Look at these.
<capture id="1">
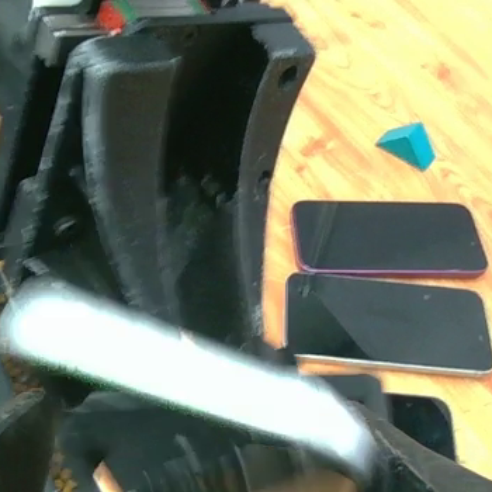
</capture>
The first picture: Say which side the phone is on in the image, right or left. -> Right.
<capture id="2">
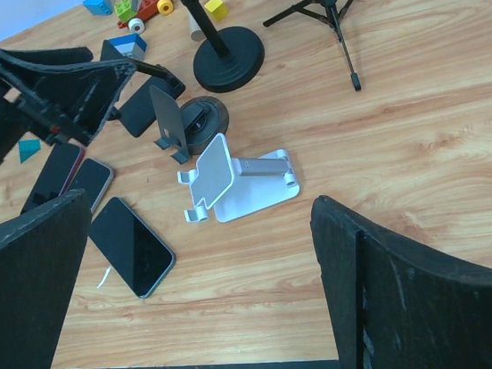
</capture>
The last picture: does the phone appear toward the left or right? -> Left.
